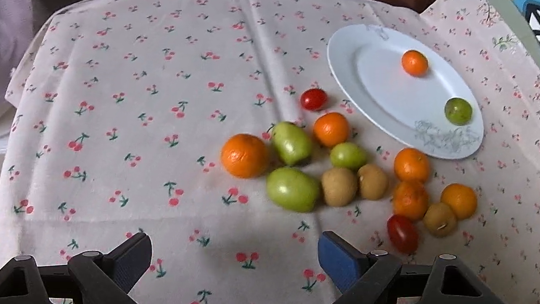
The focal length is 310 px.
After a 90-degree counterclockwise rotation of the image, is the red cherry tomato near <313, 99> positioned below or above the orange fruit near <460, 198>? Answer: Below
Suppose the orange fruit near <460, 198> gets nudged to the left in the picture; would it end up more centred? Answer: Yes
Which is nearer to bumping into the bottom border of the picture: the orange fruit near <460, 198> or the red cherry tomato near <313, 99>? Answer: The orange fruit
Hit the cherry-print cloth near <131, 89> from its left side, as seen in the image: would it move toward the picture's middle? Answer: Yes
If you crop this photo a little at a time from the bottom edge, which of the red cherry tomato near <313, 99> or the green fruit near <292, 190> gets cut off first? Answer: The green fruit
